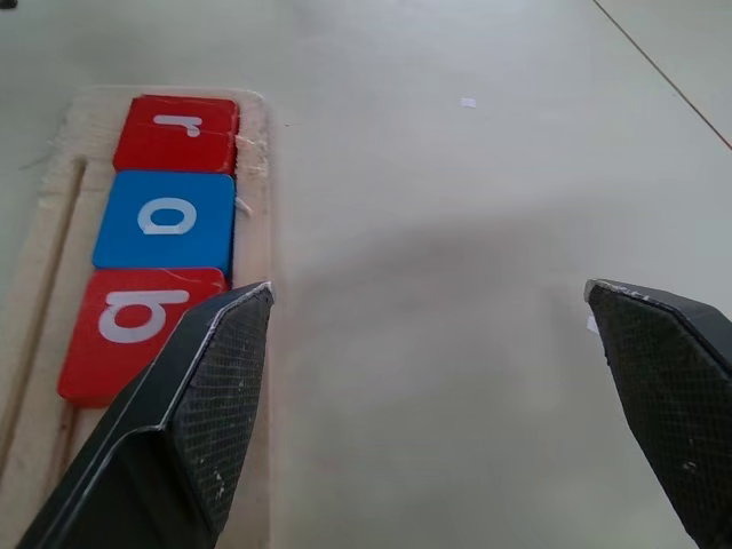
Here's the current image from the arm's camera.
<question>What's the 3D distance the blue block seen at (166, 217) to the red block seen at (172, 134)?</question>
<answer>0.03 metres</answer>
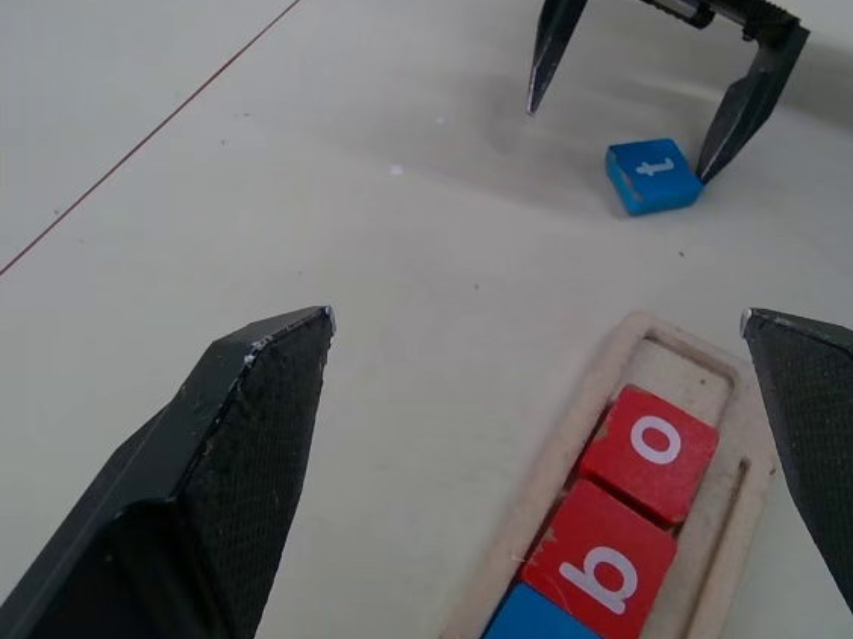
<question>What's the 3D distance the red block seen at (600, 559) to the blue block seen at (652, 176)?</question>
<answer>0.14 metres</answer>
